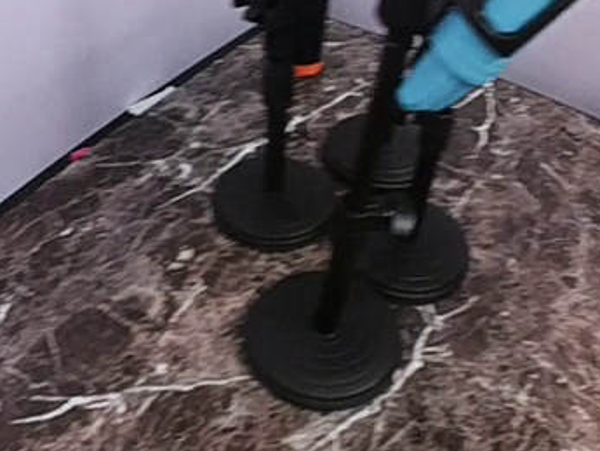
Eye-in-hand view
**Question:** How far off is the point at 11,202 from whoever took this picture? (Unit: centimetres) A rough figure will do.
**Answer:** The depth is 53 centimetres.

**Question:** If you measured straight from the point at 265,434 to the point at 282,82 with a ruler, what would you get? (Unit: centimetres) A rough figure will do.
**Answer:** Straight line: 25 centimetres.

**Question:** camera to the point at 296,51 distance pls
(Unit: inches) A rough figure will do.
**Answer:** It's roughly 17 inches from the lens.

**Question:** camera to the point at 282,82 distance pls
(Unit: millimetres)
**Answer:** Around 433 millimetres.

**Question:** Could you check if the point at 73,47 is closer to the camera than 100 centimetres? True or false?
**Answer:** True

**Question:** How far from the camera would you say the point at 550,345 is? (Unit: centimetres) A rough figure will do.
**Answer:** Estimated at 44 centimetres.

